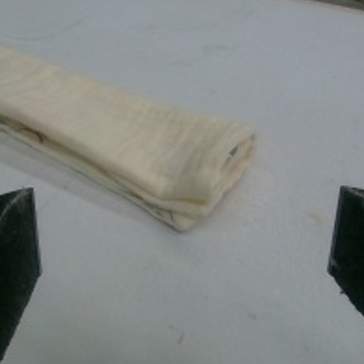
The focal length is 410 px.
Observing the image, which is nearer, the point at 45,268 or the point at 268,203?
the point at 45,268

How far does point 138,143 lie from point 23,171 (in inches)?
2.64

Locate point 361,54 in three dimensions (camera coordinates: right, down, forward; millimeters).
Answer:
(149, -107, 358)

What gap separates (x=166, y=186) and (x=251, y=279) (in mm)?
60

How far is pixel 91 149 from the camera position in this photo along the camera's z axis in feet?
0.698

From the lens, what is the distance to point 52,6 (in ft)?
1.332

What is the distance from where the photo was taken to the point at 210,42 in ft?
1.186

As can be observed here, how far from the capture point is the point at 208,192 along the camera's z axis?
188mm

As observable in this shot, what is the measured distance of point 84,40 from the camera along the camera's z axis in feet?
1.152

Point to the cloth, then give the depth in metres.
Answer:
[56, 114], 0.230 metres

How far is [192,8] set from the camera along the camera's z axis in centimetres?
41.9

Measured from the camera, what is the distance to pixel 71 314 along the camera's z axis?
160mm

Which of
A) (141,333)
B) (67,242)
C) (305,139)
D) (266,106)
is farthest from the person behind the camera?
(266,106)

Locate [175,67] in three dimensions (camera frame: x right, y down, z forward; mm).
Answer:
(-6, -90, 322)

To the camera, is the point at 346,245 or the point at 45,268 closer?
the point at 346,245

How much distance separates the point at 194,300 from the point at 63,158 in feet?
0.364

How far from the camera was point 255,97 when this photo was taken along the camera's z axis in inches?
11.62

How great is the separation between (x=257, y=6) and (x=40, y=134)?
0.295 m
